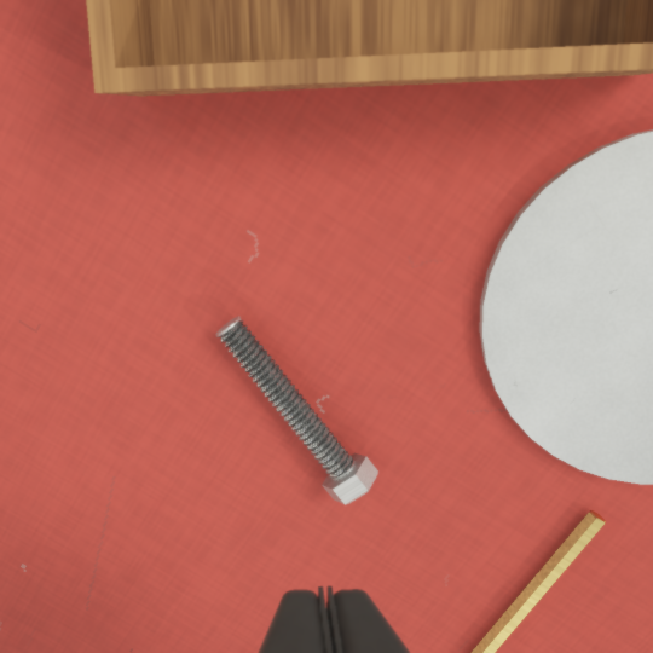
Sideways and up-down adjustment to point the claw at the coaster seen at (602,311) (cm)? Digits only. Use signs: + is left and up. [-7, 3]
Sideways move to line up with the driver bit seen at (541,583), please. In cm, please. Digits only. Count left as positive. -7
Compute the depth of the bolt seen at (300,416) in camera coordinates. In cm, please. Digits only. 19
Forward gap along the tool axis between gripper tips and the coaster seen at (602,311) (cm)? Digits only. 7
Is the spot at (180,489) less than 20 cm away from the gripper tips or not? Yes.
